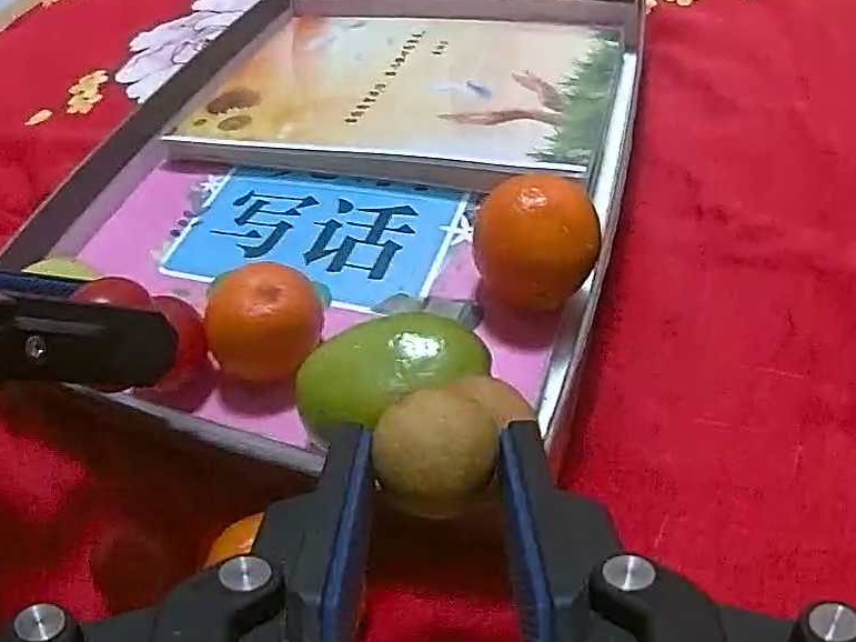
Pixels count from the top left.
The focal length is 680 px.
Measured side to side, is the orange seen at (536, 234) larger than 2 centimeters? yes
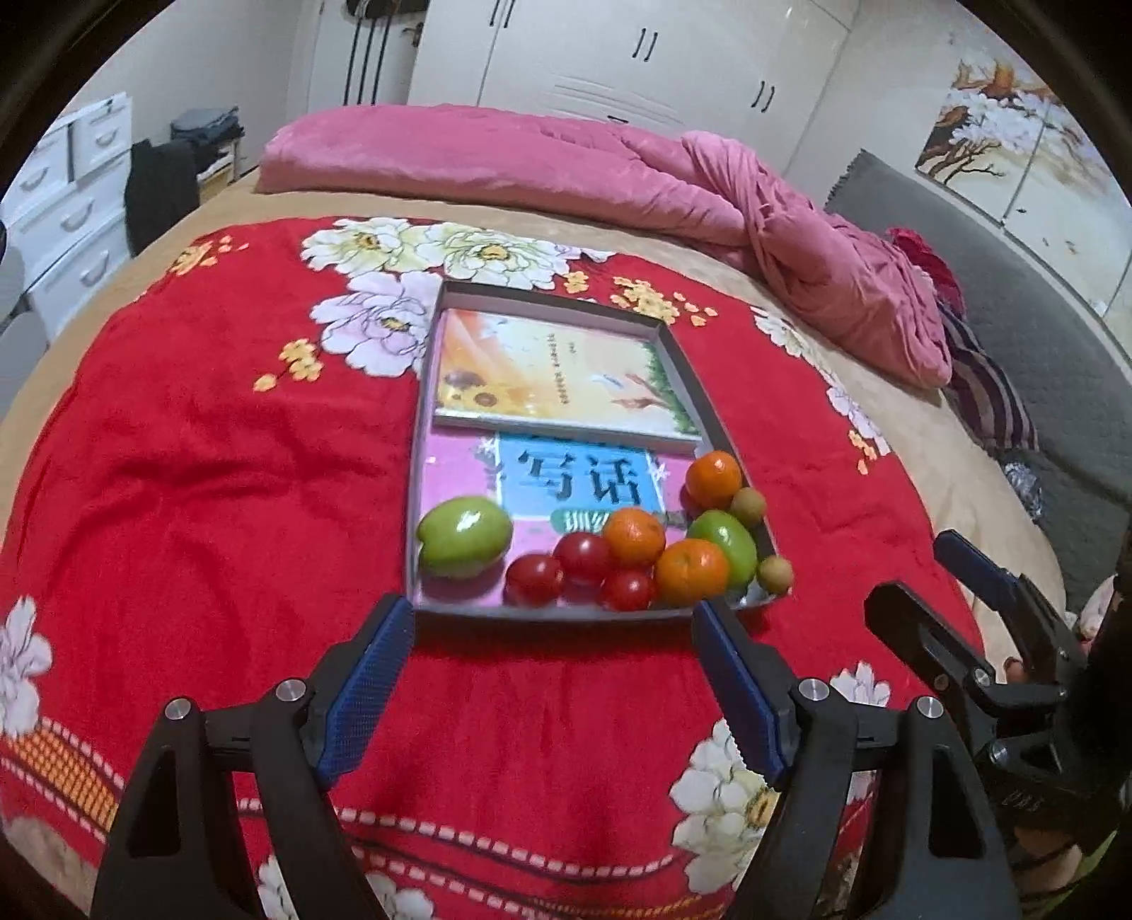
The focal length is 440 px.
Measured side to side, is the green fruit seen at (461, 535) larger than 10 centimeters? no
